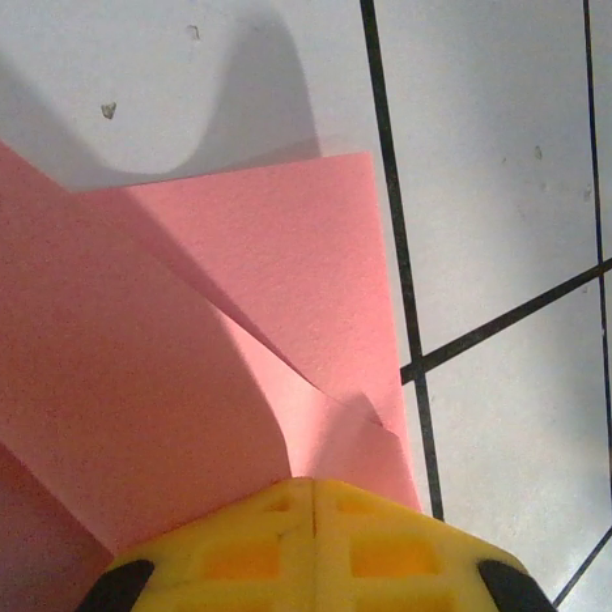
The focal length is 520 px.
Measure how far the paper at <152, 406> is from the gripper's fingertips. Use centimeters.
3.8 centimeters
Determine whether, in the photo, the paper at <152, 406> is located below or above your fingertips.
above
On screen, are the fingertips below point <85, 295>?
yes
